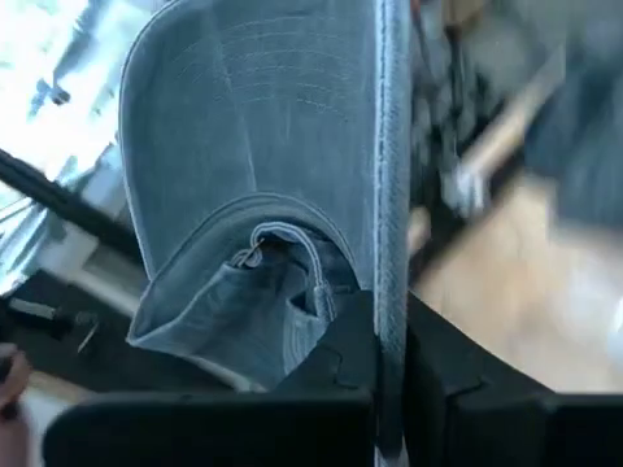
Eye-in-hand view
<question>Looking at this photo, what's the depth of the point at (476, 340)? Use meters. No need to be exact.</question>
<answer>0.54 m</answer>
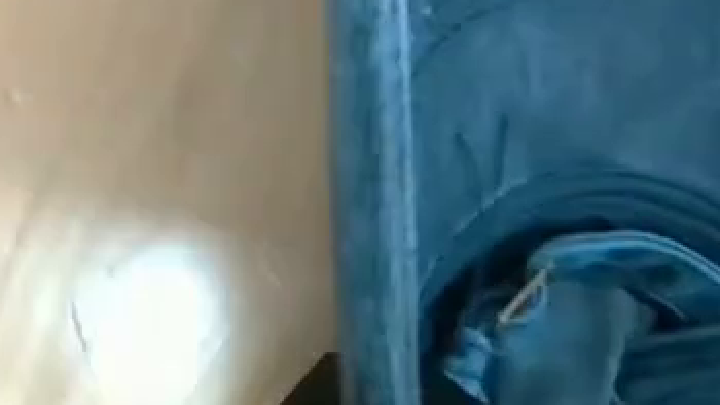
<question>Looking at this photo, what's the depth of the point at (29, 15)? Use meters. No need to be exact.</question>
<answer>0.09 m</answer>
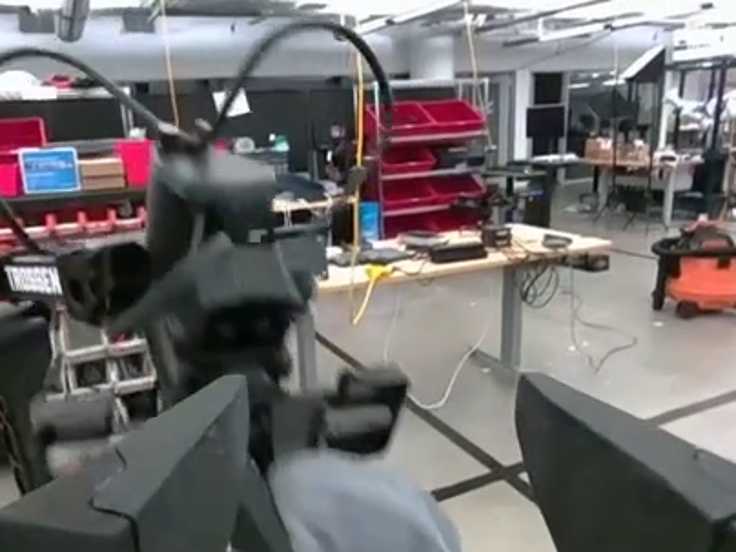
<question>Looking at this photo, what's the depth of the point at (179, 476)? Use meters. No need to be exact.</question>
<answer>0.07 m</answer>
